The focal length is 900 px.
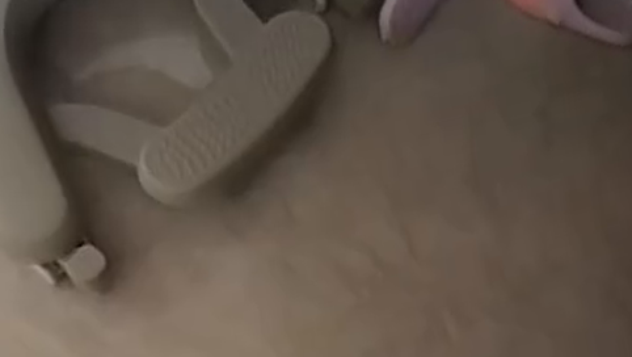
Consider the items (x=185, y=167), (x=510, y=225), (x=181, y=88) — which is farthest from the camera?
(x=181, y=88)

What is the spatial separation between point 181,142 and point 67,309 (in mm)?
231

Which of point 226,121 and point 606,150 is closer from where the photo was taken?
point 226,121

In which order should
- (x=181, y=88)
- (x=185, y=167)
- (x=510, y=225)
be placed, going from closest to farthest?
(x=185, y=167) < (x=510, y=225) < (x=181, y=88)

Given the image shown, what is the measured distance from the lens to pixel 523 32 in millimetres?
1235

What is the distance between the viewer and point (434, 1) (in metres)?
1.233

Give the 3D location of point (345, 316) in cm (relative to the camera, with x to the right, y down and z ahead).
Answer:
(3.5, 16.1, 104.7)

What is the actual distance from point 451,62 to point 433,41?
4.0 cm

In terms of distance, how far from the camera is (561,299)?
42.63 inches

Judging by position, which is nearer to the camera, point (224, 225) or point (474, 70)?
point (224, 225)

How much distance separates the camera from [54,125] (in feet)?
3.535

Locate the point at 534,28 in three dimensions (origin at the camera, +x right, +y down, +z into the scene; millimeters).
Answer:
(300, -206, 1234)

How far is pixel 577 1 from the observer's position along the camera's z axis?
122.3cm

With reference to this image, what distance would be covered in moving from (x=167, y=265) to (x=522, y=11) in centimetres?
59.5

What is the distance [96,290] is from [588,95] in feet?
2.218

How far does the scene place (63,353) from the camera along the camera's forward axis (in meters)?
1.022

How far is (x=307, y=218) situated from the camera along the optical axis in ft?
3.557

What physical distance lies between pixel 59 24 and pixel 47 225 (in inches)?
13.85

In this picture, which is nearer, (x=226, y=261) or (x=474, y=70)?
(x=226, y=261)

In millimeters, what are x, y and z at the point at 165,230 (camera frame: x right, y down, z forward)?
(-175, 60, 1057)

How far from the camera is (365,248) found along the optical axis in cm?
108.4

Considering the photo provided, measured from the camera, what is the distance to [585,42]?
1218mm

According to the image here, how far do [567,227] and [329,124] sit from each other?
1.073ft
